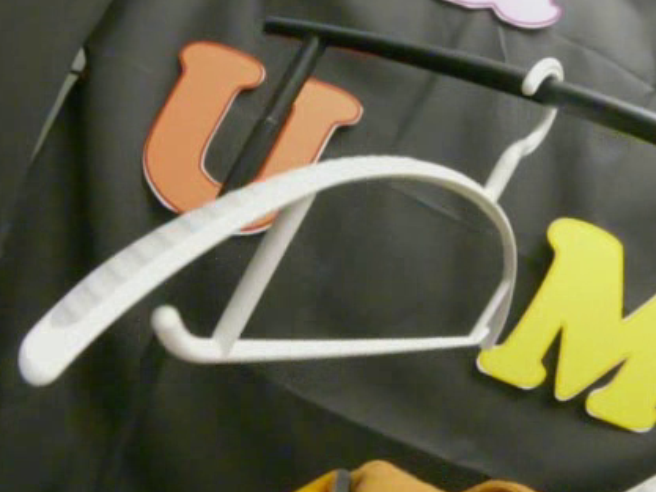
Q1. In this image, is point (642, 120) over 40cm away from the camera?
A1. nope

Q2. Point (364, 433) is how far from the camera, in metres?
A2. roughly 0.660m

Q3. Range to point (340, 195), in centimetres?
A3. roughly 63.8cm

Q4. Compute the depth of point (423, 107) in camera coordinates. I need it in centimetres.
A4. roughly 63.9cm

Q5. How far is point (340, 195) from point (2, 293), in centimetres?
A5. roughly 57.7cm

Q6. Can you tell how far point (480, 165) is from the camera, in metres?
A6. roughly 0.625m

